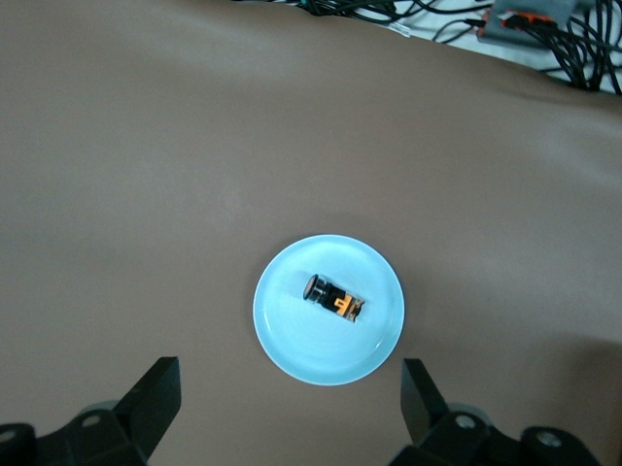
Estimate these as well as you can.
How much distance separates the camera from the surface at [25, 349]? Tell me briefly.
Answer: I'd estimate 48 cm.
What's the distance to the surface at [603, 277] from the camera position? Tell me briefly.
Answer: Approximately 48 cm.
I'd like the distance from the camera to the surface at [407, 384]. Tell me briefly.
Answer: Looks like 14 cm.
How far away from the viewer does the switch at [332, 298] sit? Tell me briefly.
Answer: Maybe 44 cm.
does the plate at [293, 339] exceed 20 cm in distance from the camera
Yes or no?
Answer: Yes
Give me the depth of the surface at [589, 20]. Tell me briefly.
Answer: Roughly 47 cm from the viewpoint.
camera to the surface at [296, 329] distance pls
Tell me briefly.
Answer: About 48 cm.
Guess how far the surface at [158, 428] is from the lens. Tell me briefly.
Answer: Estimated at 13 cm.
